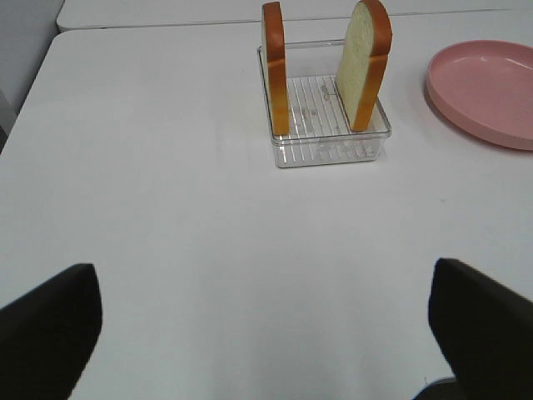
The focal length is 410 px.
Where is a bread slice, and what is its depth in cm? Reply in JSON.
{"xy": [275, 71], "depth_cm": 44.8}
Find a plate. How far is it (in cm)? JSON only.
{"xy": [480, 79], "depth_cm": 58.0}
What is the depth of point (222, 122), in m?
0.536
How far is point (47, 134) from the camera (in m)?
0.520
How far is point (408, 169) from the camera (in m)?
0.480
